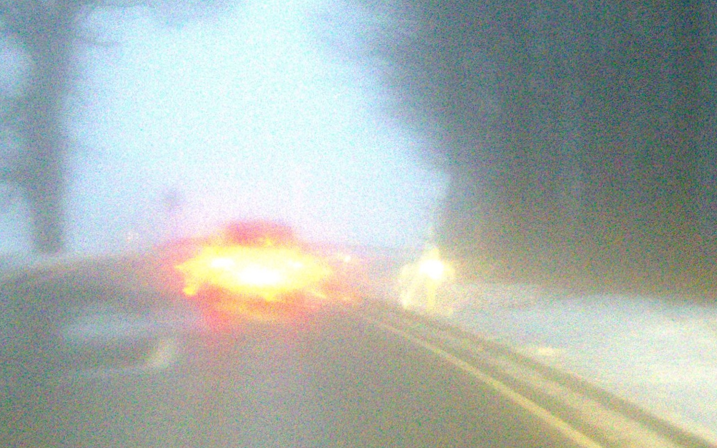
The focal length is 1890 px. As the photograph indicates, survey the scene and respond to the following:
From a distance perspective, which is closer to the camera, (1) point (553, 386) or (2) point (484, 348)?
(1) point (553, 386)

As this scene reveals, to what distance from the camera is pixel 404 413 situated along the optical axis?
1438 centimetres

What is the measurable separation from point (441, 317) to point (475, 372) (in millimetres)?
8923

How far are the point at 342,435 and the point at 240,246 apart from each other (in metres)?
17.5

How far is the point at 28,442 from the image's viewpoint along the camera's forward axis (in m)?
12.0

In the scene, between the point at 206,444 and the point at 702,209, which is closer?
the point at 206,444

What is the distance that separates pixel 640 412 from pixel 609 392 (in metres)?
1.94

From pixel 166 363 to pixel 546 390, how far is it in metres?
3.80

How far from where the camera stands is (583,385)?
16.7m

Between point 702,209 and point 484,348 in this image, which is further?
point 702,209

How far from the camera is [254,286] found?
29.9m

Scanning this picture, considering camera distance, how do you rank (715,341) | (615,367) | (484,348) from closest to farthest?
(615,367)
(715,341)
(484,348)

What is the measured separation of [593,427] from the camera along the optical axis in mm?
13297

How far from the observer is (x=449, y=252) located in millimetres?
27951

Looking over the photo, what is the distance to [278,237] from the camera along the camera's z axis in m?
30.0

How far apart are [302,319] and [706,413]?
16091mm

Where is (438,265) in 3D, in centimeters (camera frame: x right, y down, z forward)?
(118, 61, 2800)

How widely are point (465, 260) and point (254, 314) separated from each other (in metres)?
3.92

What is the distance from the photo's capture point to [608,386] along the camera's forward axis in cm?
1643

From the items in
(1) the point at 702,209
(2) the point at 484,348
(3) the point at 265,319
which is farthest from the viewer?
(1) the point at 702,209

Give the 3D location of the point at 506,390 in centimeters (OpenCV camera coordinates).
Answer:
(132, 147, 1678)

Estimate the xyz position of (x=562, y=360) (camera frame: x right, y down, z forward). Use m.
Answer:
(2.09, 1.39, 19.30)

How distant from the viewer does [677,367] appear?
1803cm
